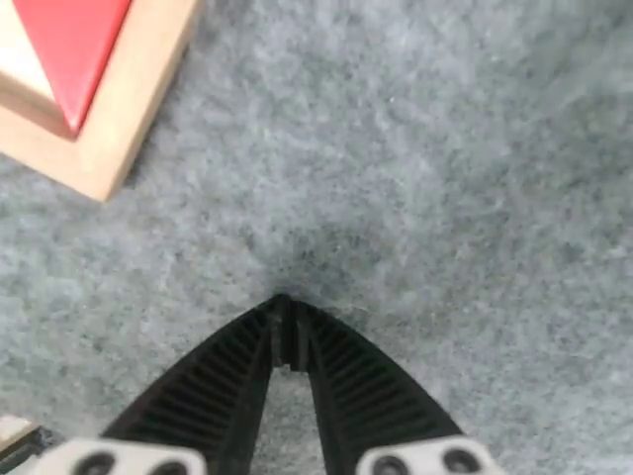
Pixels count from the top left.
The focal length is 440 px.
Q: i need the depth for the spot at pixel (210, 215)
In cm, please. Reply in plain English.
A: The z-distance from the camera to the spot at pixel (210, 215) is 10.4 cm.
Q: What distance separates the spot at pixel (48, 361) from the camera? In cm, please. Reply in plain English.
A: The image puts the spot at pixel (48, 361) at a depth of 12.1 cm.
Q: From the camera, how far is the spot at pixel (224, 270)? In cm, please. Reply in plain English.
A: By my estimate, the spot at pixel (224, 270) is 11.0 cm from the camera.
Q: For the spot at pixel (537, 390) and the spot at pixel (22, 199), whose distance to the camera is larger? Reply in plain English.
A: Of the spot at pixel (537, 390) and the spot at pixel (22, 199), the one farther from the camera is the spot at pixel (537, 390).
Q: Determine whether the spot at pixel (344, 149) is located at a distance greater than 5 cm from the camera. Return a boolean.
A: True
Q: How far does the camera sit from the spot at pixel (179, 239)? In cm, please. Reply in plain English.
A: The distance from the camera to the spot at pixel (179, 239) comes out to 10.7 cm.
